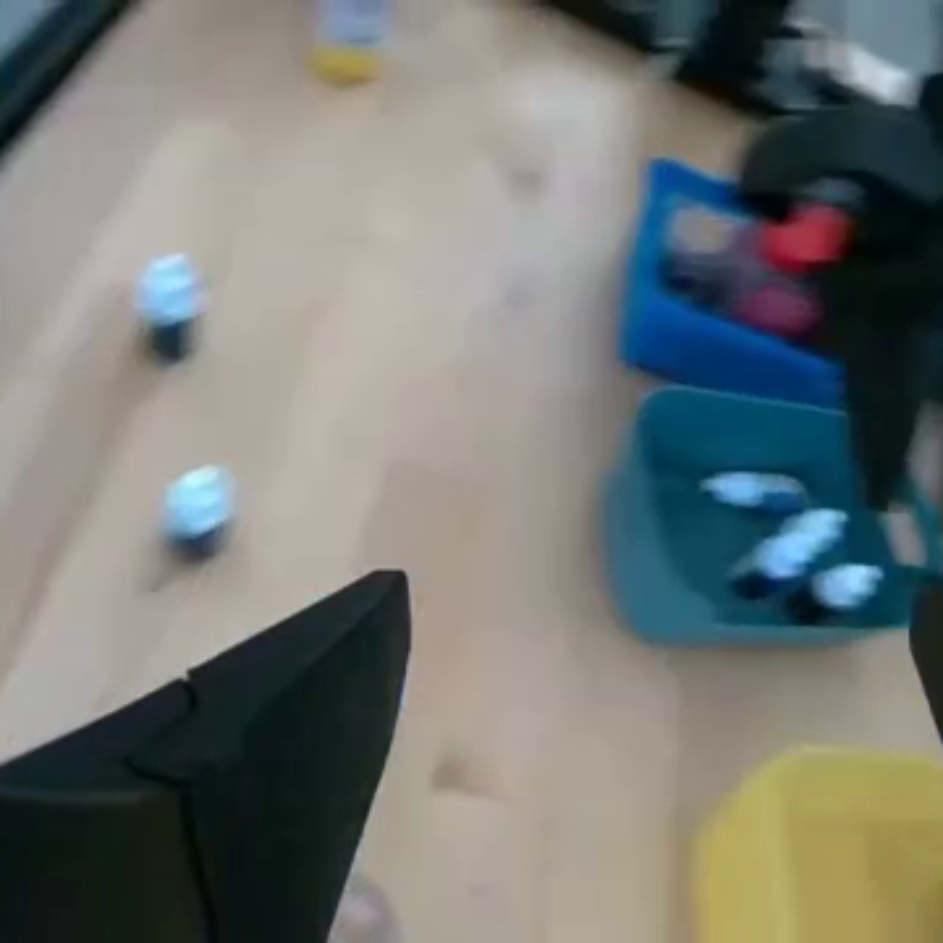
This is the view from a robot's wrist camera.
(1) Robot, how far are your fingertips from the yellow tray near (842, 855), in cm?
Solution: 29.5
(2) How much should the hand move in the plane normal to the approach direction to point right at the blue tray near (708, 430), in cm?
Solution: 4.3 right, 6.7 down
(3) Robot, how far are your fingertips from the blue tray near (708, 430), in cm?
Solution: 28.9
